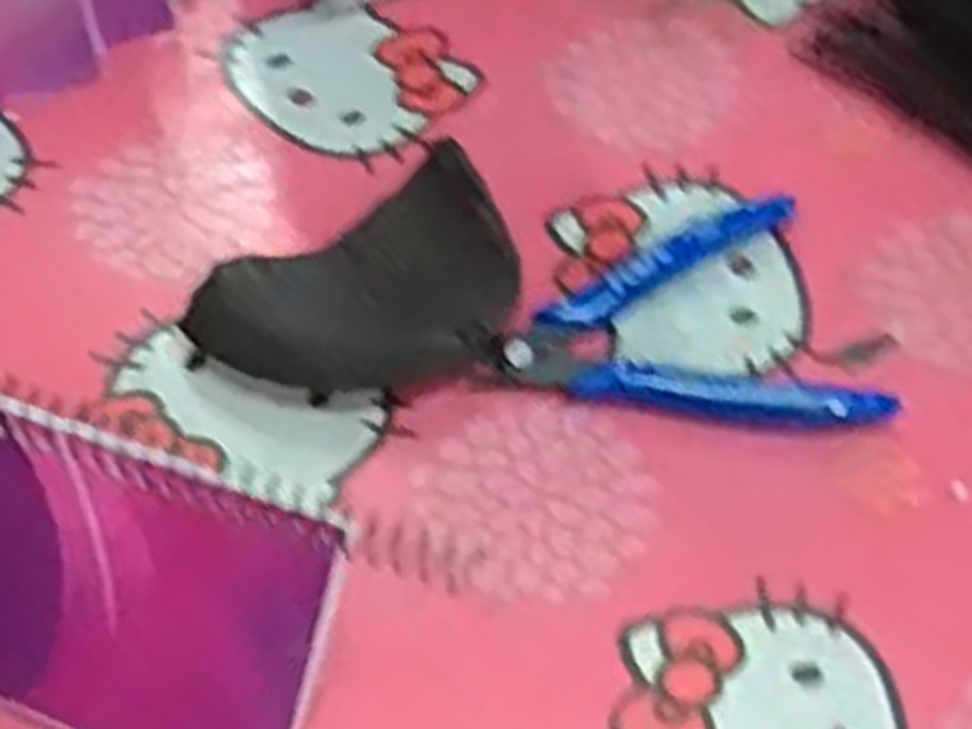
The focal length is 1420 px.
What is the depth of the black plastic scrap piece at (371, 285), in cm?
43.4
